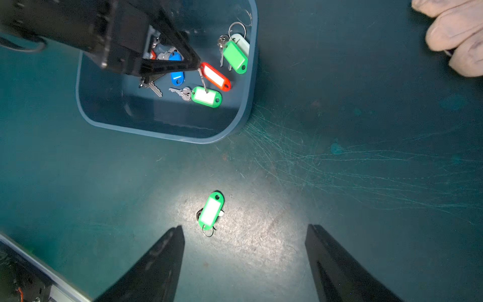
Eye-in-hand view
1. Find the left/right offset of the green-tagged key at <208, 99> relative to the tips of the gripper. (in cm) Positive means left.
+5
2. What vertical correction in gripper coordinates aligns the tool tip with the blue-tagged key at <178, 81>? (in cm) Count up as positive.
+5
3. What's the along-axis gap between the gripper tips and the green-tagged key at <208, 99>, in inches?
7
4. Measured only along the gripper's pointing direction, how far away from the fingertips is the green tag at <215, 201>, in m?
0.12
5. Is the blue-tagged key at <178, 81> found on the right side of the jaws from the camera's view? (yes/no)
no
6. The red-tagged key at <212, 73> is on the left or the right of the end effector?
left
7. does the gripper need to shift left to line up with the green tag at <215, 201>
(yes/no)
yes
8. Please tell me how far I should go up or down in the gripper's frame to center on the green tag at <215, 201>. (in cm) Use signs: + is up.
-8
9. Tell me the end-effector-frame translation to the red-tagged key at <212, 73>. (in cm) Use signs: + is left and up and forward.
(+5, +7, +18)
